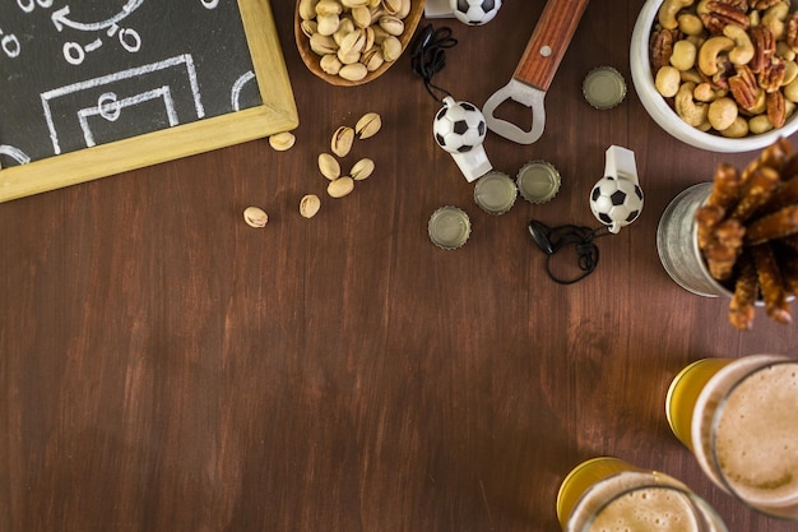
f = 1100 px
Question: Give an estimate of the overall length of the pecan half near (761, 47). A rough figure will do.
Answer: Approx. 0.03 m.

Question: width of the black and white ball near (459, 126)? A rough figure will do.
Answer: Approx. 0.04 m.

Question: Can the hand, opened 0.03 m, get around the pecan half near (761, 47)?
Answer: Yes.

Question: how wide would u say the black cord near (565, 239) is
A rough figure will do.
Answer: Approx. 0.05 m.

